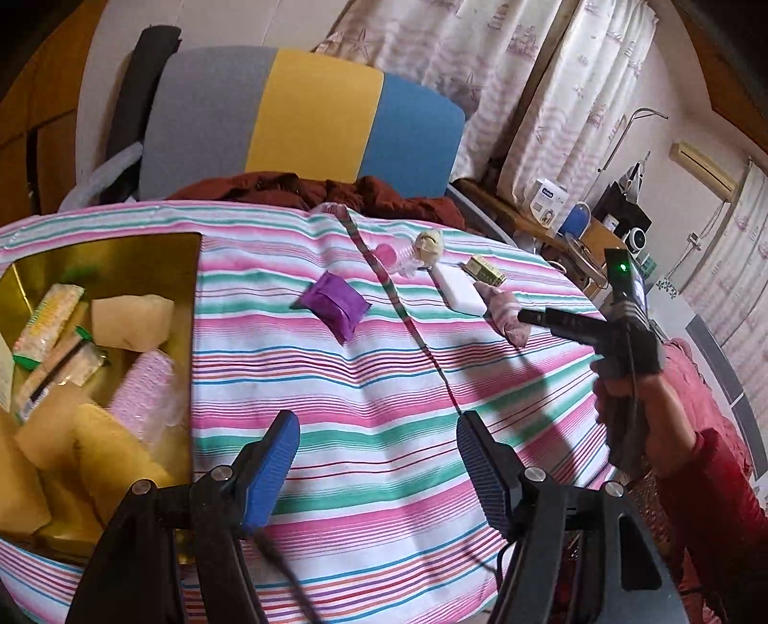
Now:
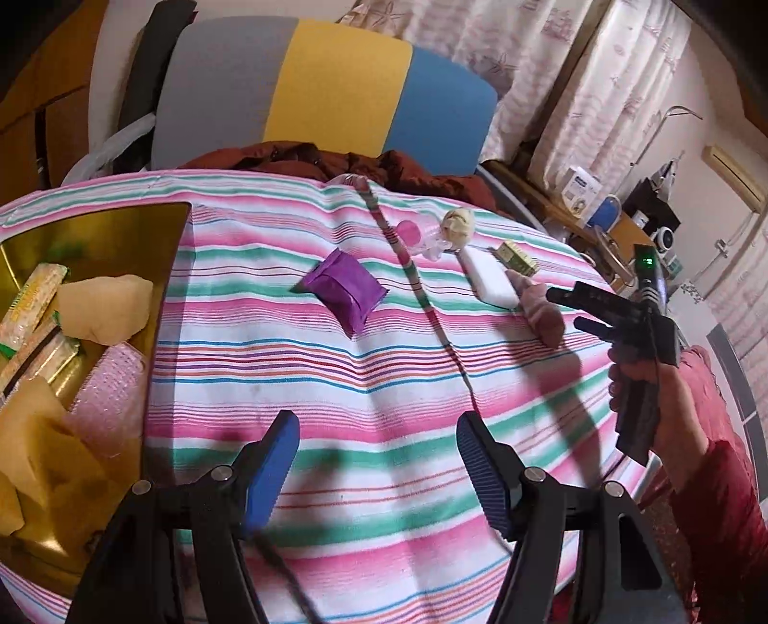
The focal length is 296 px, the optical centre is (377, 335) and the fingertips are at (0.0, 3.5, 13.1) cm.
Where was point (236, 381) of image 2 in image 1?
[252, 381]
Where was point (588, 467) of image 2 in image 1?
[563, 445]
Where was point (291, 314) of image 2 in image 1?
[292, 326]
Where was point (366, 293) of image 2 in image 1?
[354, 307]
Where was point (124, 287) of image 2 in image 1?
[151, 304]
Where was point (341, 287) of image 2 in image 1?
[333, 303]
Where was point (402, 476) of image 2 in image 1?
[394, 453]
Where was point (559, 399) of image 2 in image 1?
[531, 388]
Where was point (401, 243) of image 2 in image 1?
[379, 264]
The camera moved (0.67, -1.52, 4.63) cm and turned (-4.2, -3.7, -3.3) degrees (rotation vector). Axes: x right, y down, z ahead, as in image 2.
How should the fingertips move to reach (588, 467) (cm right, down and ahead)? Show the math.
Same point in image 1: (563, 445)
Lens distortion: too large to triangulate
Depth ≈ 22.3 cm
Right of the camera ≈ 21.7 cm
Down from the camera ≈ 13.6 cm
From the fingertips = (right, down, depth) − fingertips = (21.7, 13.6, 22.3) − (0.0, 3.5, 13.1) = (21.7, 10.1, 9.2) cm
Between the fingers? no
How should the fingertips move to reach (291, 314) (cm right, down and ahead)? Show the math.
Same point in image 1: (292, 326)
Lens distortion: small
Corrected for the turn = (292, 326) rotated by (4.2, 3.7, 3.3) degrees = (313, 300)
Disparity in x = 313 − 291 = 22 px
Pixels from centre = 313 − 377 = -64 px
Depth = (focal length × move right − pixels from centre × move ahead) ÷ disparity = (296 × 0.67 − (-64) × 4.63) ÷ 22 = (198.32 − (-296.32)) ÷ 22 = 494.64 ÷ 22 = 22.5 cm
Right of the camera ≈ -6.7 cm
Down from the camera ≈ -1.7 cm
From the fingertips = (right, down, depth) − fingertips = (-6.7, -1.7, 22.5) − (0.0, 3.5, 13.1) = (-6.7, -5.2, 9.4) cm
Between the fingers? no
